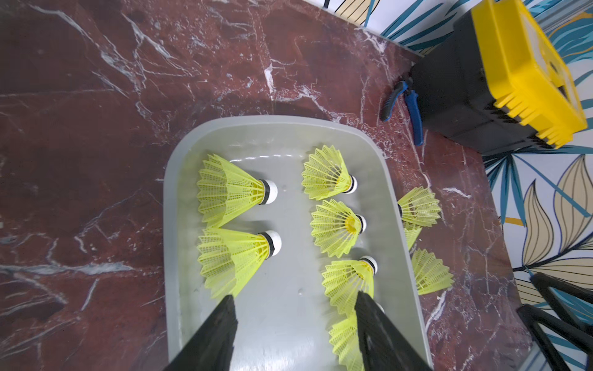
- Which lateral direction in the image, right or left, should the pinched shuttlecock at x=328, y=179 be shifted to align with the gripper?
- left
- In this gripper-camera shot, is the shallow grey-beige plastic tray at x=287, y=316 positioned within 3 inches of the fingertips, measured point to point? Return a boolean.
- false
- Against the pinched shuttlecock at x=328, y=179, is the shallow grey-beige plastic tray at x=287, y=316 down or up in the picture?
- down
